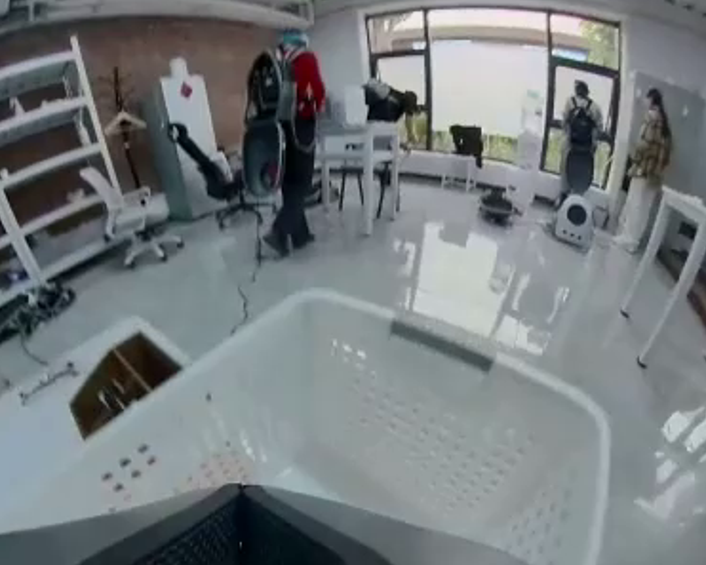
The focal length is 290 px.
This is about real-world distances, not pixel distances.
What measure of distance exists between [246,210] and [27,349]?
2.378m

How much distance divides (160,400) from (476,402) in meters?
0.229

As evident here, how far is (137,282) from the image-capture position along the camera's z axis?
66.01 inches

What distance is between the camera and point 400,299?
62.67 inches

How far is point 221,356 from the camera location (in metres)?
0.188

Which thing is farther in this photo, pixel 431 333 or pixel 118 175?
pixel 118 175

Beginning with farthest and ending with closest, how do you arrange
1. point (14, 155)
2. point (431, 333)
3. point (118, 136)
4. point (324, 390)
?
point (118, 136)
point (14, 155)
point (324, 390)
point (431, 333)

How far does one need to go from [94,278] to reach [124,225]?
22.38 inches

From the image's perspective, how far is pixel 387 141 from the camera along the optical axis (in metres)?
2.505

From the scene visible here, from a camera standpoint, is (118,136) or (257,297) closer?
(257,297)

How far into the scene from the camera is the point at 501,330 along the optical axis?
56.19 inches

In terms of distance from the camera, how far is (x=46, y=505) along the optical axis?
0.069 m

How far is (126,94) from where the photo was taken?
232.9 cm

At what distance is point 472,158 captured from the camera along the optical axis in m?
4.005

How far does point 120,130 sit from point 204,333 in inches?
98.82

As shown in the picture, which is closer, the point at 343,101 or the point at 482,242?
the point at 343,101

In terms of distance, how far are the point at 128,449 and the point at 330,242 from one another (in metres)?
2.156

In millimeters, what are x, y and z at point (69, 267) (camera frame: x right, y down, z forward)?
(-2701, -313, 1980)

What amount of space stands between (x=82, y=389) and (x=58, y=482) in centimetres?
28.9

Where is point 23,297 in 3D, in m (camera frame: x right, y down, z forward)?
(-2.219, -0.036, 1.170)

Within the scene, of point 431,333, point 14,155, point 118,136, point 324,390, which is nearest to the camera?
point 431,333

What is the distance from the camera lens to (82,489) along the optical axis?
0.300 ft

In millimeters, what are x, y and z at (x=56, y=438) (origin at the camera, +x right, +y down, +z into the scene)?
(-473, 244, 257)
